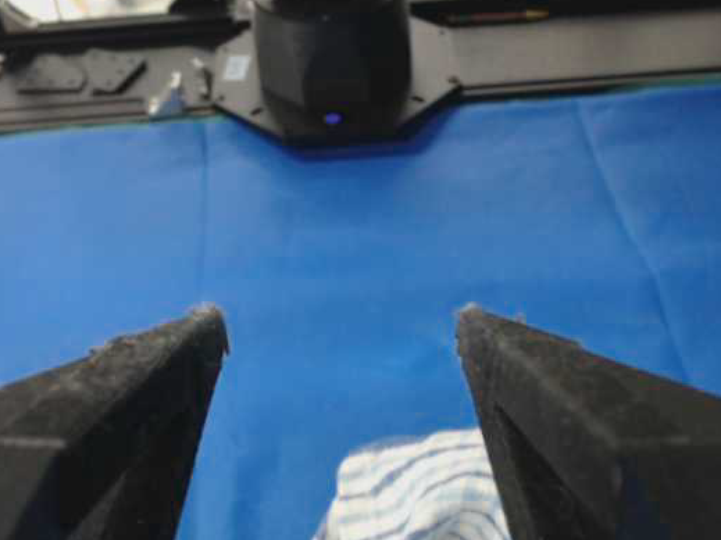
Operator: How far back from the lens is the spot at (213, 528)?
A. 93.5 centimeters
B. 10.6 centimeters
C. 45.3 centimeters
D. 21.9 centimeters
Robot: C.
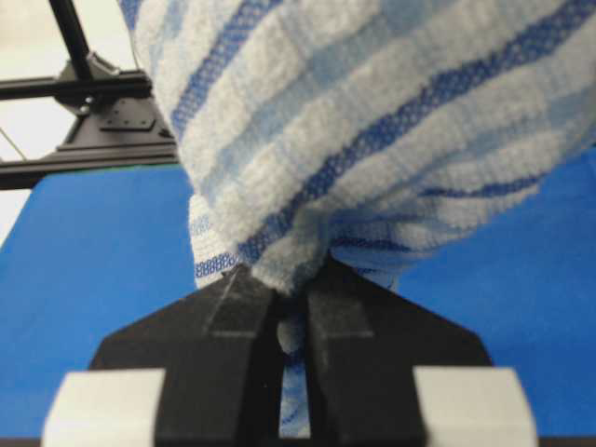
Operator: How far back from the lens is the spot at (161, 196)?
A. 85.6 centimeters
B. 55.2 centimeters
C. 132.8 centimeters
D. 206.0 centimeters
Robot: B.
